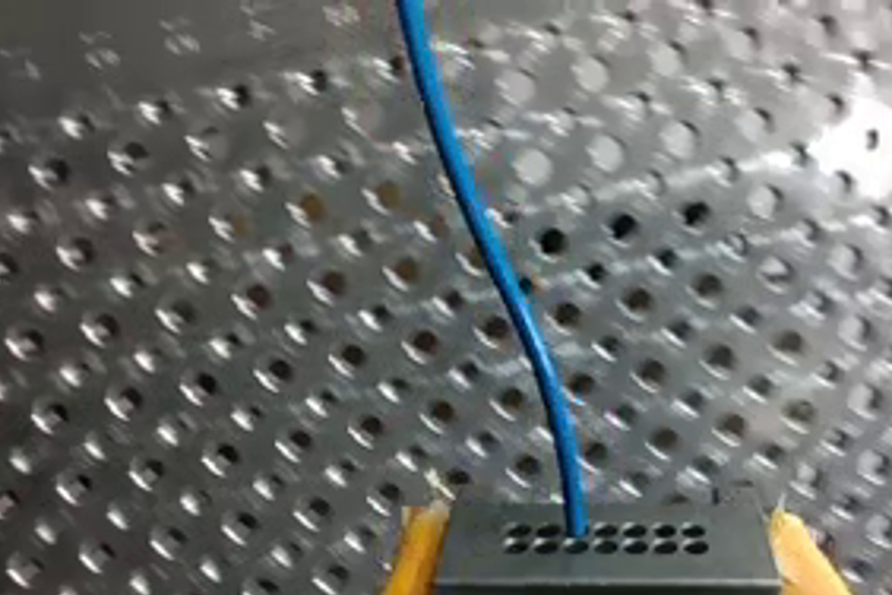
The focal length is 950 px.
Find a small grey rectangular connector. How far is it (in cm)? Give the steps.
Position in the image: (669, 574)
Opposite edges: (436, 579), (774, 564)
Size in pixels = √((774 - 436)² + (579 - 564)²) = 338 px
Real size ≈ 4.0 cm
Depth = focal length × real size / size in pixels = 950 × 4.0 / 338 = 11.2 cm
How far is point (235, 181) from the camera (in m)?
0.24
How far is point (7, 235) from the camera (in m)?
0.24
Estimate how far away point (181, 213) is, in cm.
24.5
